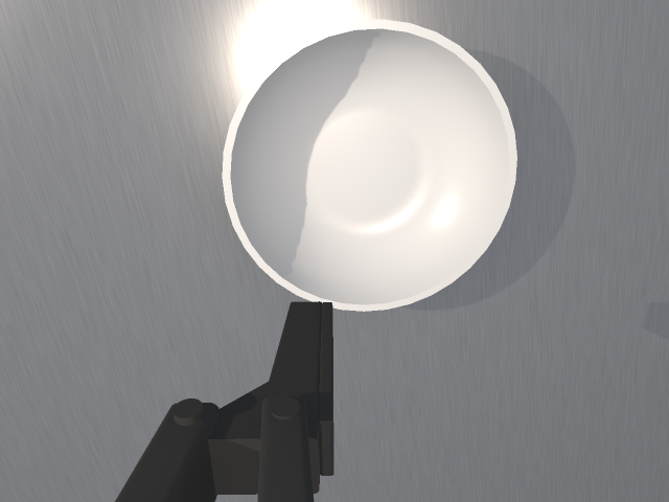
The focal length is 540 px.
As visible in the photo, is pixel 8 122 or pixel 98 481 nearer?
pixel 8 122

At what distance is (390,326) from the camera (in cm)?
25.9

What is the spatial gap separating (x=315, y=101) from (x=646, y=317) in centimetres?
19.5

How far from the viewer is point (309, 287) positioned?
0.725 feet

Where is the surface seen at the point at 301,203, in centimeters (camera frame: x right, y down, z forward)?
(-1.4, -2.0, 22.9)

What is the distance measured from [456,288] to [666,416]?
0.147 metres

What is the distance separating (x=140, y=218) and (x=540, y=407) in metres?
0.221

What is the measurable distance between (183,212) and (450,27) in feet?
0.435

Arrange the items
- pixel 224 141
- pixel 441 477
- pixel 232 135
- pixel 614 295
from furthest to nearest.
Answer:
pixel 441 477 → pixel 614 295 → pixel 224 141 → pixel 232 135

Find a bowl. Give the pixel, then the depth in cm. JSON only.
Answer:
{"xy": [369, 164], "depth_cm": 22.5}

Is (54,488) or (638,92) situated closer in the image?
(638,92)

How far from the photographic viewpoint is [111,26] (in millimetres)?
203

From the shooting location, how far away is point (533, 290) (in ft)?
0.846

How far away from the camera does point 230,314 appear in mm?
251

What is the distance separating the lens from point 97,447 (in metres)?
0.273

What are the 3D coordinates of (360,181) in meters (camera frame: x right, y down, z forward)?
(0.011, -0.029, 0.228)

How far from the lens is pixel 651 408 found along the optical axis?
0.950 ft

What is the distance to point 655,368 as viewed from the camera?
11.03 inches
